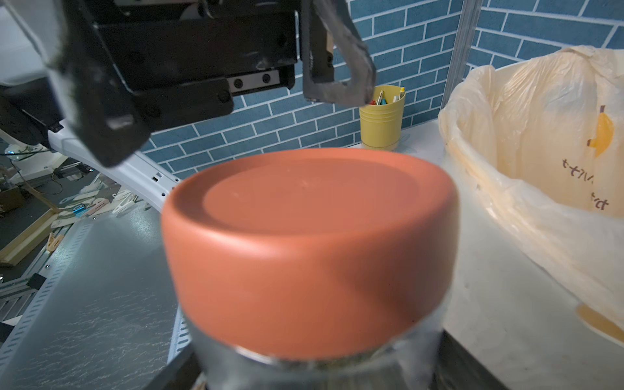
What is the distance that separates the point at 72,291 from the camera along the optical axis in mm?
503

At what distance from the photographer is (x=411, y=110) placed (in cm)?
74.5

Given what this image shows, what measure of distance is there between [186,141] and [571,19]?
0.90 metres

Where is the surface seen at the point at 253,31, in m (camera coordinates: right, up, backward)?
(-0.035, 0.089, -0.122)

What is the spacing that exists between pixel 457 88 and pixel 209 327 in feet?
0.84

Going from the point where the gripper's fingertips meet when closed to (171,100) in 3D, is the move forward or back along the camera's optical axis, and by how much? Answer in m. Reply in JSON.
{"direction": "forward", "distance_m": 0.020}

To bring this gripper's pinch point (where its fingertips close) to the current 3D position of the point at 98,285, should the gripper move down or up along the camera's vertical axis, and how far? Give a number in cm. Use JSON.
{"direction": "down", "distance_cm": 12.8}

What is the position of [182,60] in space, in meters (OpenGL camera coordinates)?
(-0.068, 0.067, -0.112)

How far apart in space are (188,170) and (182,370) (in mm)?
720

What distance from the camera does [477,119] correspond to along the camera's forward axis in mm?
191

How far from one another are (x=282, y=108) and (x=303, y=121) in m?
0.07

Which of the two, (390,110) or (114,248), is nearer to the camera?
(390,110)

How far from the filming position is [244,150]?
68.5 centimetres

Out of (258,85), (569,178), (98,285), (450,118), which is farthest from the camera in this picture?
(98,285)

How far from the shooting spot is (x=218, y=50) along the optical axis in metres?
0.12

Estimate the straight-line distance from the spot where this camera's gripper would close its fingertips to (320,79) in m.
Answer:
0.12

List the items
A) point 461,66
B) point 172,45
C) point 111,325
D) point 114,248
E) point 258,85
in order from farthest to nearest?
point 461,66
point 114,248
point 111,325
point 258,85
point 172,45

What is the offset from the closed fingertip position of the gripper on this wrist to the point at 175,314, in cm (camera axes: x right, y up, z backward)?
(-27.3, -15.3, -33.1)

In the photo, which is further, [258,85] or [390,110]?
[390,110]

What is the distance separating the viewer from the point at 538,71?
225 millimetres

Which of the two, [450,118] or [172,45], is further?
[450,118]

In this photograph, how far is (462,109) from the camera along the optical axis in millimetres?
187

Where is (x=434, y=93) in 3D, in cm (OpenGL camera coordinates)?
(39.5, 33.7, -72.4)

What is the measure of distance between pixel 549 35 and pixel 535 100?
1.322 ft

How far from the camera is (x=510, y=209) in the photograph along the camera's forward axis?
4.59 inches

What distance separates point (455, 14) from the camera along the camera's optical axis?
0.59 meters

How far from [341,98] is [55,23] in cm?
10.5
